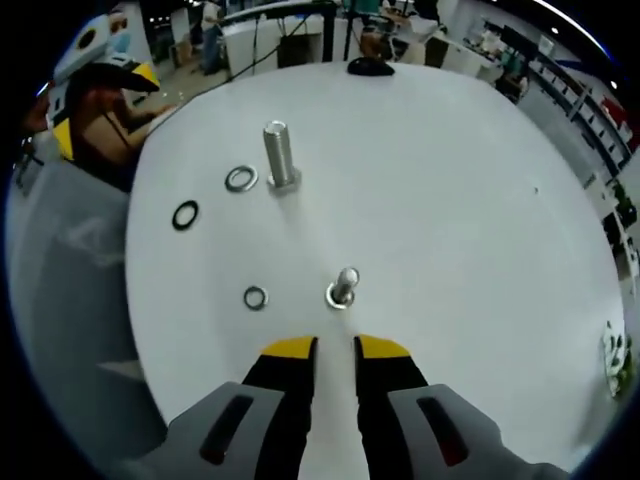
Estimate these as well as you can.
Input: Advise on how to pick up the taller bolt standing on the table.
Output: Close the jaws squarely around its upright shaft and lift it straight up so it doesn't tip over.
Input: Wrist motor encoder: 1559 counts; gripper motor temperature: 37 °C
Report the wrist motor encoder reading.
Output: The wrist motor encoder reads 1559 counts.
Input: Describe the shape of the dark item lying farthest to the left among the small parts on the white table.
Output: It is a thin, flat ring with an open centre.
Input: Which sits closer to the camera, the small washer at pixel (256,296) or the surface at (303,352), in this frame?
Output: the surface at (303,352)
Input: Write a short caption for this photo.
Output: Gripper over scattered metal hardware
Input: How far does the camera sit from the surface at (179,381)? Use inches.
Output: approx. 4.5 inches
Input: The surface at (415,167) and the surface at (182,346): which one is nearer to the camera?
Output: the surface at (182,346)
